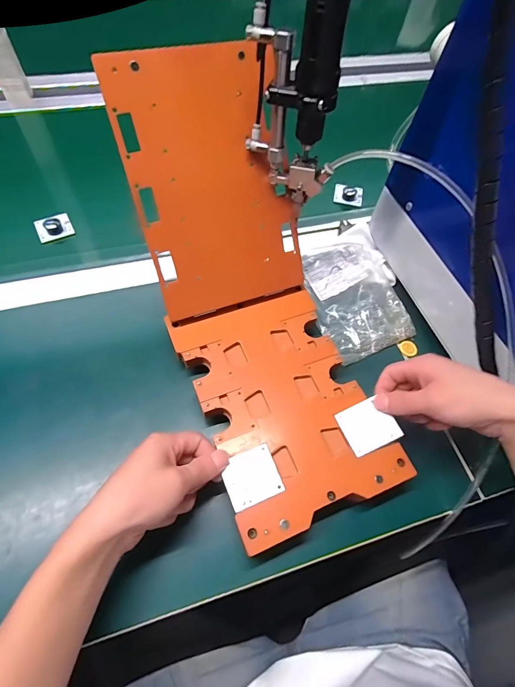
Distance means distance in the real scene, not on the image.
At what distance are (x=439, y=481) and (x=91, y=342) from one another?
1.337 ft

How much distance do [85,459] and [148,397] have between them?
0.08m

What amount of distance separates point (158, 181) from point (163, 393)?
211mm

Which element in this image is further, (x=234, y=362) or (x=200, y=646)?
(x=200, y=646)

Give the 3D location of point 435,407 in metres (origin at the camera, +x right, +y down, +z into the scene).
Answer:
(0.152, 0.054, 0.306)

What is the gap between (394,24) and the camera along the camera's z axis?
1200mm

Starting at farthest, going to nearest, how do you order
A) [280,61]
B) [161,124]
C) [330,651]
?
[330,651] → [161,124] → [280,61]

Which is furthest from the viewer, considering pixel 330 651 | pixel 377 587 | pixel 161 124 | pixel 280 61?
pixel 377 587

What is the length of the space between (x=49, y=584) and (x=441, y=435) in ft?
1.20

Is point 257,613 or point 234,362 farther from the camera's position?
point 257,613

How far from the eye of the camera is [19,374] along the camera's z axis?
38.2cm

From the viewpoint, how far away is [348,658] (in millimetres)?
390

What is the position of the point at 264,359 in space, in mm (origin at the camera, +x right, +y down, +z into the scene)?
(8, 17, 375)

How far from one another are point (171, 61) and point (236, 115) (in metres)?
0.07

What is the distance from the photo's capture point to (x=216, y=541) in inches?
13.18

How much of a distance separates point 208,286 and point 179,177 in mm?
107

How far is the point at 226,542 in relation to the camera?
0.34 metres

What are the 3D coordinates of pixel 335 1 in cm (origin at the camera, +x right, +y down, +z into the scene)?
(5.3, -23.0, 24.2)

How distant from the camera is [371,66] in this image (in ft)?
2.71

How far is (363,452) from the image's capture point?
331 millimetres

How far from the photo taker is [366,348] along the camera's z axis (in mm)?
422

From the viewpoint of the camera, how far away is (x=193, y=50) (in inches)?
12.07

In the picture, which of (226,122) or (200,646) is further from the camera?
(200,646)
